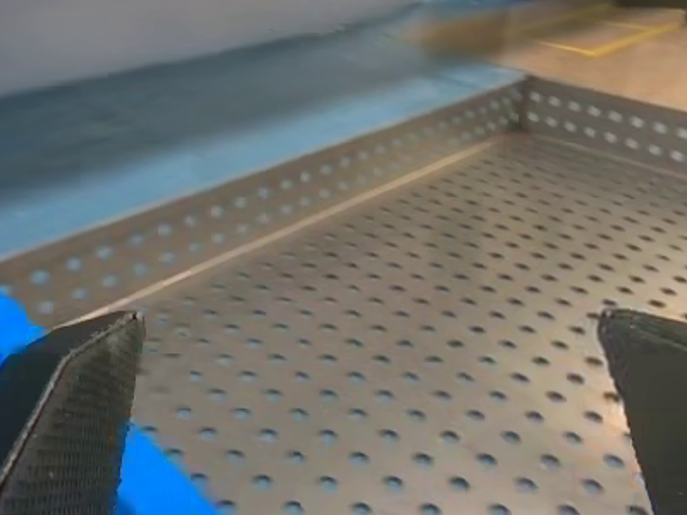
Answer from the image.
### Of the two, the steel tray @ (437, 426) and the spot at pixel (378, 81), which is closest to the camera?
steel tray @ (437, 426)

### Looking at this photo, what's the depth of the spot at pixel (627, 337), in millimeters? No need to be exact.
96

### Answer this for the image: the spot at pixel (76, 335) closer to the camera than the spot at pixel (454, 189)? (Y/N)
Y

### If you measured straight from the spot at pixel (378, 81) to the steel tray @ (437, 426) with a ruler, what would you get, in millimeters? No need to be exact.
417

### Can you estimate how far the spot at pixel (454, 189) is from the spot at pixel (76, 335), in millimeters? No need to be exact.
327

